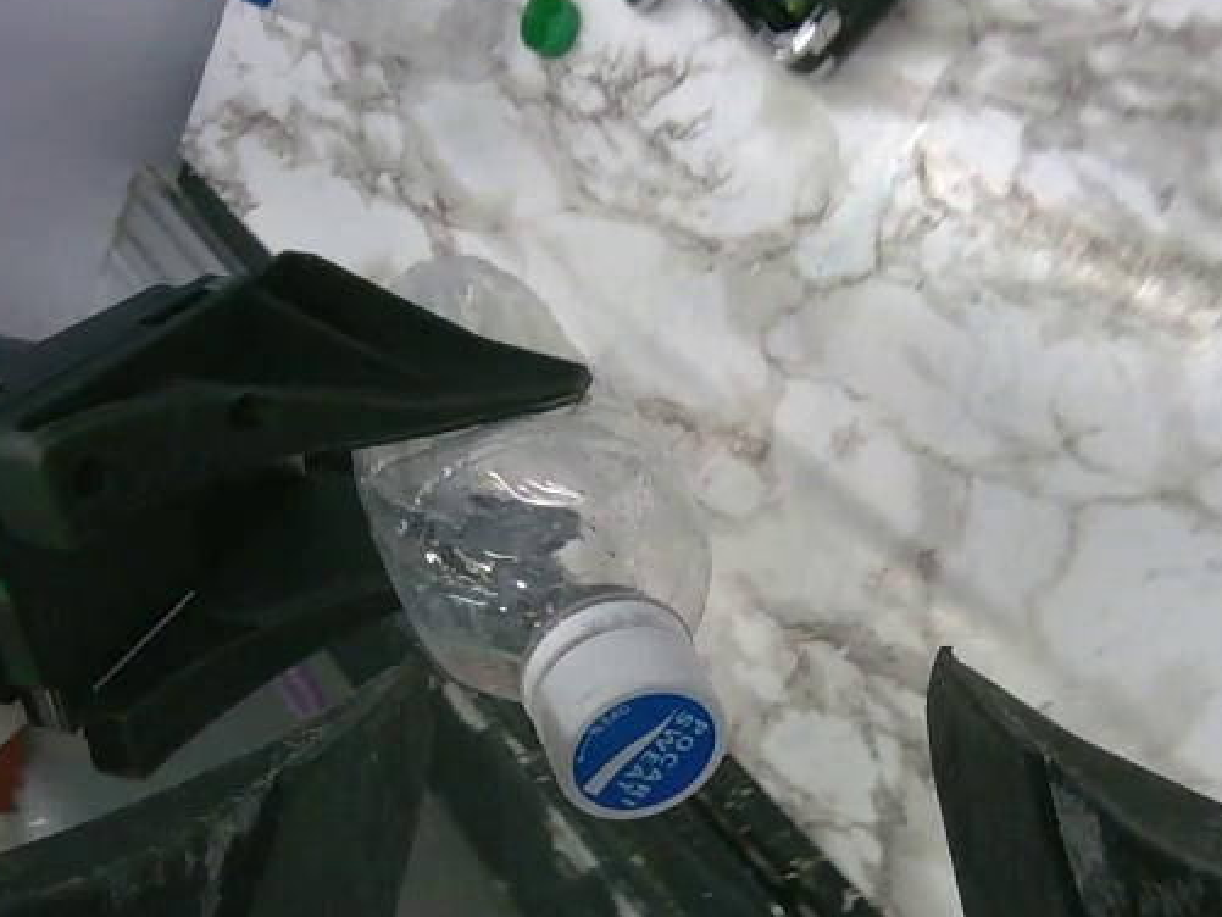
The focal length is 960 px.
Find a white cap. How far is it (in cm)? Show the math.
Pixel: (618, 688)
Edges: (579, 608), (668, 806)
Apparent span = √((668 − 579)² + (806 − 608)²) = 217 px
Actual span ≈ 3.6 cm
Distance from the camera = focal length × actual span / apparent span = 960 × 3.6 / 217 = 15.9 cm
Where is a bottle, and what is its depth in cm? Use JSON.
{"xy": [542, 542], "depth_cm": 17.5}
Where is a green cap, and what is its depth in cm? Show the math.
Pixel: (552, 23)
Edges: (524, 10), (577, 36)
Apparent span = √((577 − 524)² + (36 − 10)²) = 59 px
Actual span ≈ 2.9 cm
Distance from the camera = focal length × actual span / apparent span = 960 × 2.9 / 59 = 47.2 cm
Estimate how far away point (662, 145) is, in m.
0.440
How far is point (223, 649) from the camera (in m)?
0.210
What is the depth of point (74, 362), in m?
0.175
